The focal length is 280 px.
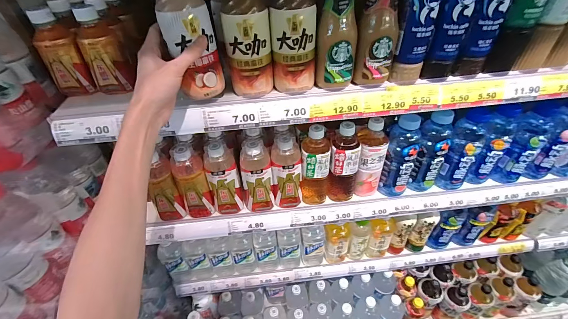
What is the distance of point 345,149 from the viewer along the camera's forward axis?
56.8 centimetres

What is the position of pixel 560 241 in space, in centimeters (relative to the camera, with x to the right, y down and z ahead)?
(89.9, 26.6, 89.4)

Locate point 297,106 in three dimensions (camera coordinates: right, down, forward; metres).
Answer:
(0.022, -0.086, 0.451)

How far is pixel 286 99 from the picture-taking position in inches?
17.58

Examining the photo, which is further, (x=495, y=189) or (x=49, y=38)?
(x=495, y=189)

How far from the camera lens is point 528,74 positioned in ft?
1.513

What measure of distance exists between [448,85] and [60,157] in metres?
0.702

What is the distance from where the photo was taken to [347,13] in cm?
39.0

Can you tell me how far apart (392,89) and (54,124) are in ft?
1.788

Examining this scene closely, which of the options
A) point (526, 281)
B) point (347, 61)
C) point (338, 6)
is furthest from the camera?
point (526, 281)

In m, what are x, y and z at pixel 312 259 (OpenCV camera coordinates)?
(0.087, 0.309, 0.848)

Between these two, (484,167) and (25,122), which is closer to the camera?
(25,122)

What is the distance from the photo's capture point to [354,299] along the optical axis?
101.9cm

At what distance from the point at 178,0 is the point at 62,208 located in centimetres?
41.7

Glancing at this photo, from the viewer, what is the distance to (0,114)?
0.405 meters

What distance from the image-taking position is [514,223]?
82.4cm

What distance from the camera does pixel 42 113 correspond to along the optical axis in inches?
18.45

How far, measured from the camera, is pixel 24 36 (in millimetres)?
456

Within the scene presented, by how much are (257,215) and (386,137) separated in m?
0.341

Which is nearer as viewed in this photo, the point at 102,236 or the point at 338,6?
the point at 102,236

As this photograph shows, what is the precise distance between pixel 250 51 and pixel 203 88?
90mm

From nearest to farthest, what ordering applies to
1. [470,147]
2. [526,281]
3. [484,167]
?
1. [470,147]
2. [484,167]
3. [526,281]

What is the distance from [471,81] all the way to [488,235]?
63.6cm
